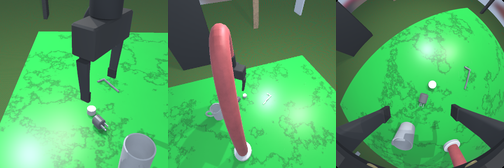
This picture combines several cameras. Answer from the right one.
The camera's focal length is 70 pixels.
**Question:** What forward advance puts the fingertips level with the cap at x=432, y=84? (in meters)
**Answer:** Roughly 0.126 meters.

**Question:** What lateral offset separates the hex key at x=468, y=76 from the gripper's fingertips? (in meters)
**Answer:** 0.195 meters right, roughly.

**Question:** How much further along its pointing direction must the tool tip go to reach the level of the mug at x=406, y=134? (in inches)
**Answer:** 2.7 inches or so.

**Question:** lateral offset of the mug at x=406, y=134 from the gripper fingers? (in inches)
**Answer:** About 1.7 inches left.

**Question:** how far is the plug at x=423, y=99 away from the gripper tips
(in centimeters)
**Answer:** About 11.3 centimeters from the plug at x=423, y=99.

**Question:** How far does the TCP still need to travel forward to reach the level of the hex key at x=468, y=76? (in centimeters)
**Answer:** Roughly 13.4 centimeters ahead of the tips.

